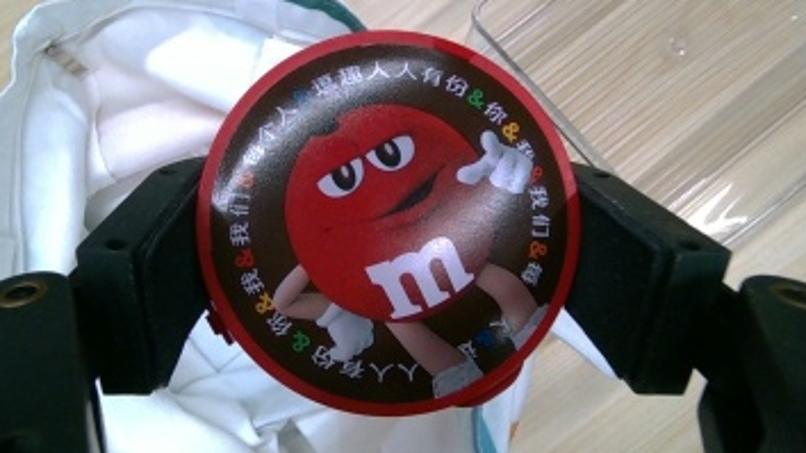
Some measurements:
The width across the red lid at 390,215 works out to 6.7 cm.
The depth of the red lid at 390,215 is 8.6 cm.
